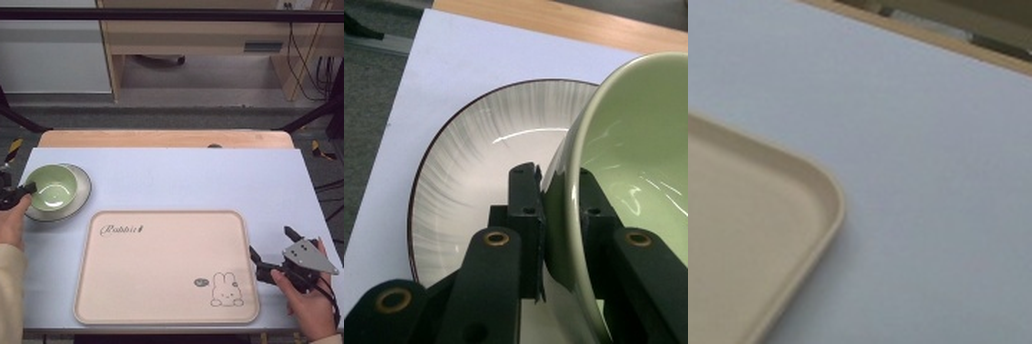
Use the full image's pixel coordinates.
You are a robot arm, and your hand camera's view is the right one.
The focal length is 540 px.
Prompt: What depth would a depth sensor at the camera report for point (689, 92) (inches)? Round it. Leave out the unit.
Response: 11

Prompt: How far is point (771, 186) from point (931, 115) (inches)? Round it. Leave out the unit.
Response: 5

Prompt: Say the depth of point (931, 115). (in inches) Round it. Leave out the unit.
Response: 13

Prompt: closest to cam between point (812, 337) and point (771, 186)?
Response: point (812, 337)

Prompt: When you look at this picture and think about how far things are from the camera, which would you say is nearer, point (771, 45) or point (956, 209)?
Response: point (956, 209)

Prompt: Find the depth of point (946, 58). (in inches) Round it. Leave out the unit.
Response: 16

